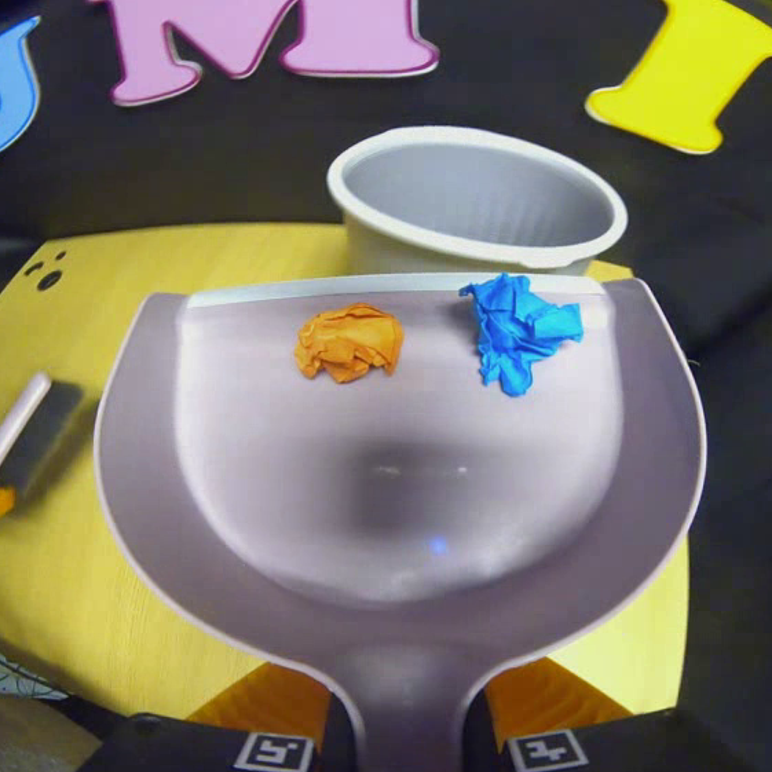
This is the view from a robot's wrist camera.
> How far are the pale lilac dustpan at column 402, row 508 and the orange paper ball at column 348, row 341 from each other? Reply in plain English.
Around 0.074 meters.
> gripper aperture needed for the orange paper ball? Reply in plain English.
That'd be about 0.045 meters.
